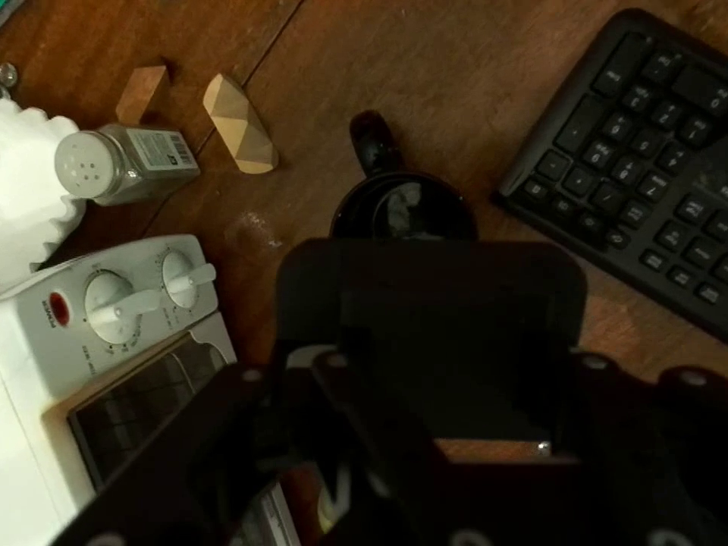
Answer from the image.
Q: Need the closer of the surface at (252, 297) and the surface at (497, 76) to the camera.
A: The surface at (497, 76).
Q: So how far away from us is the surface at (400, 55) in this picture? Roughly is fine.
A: 38 cm.
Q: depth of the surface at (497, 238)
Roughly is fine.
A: 39 cm.
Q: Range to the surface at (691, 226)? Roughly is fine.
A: 35 cm.
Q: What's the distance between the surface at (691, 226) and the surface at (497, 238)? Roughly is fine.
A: 11 cm.
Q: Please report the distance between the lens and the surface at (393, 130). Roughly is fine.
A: 39 cm.
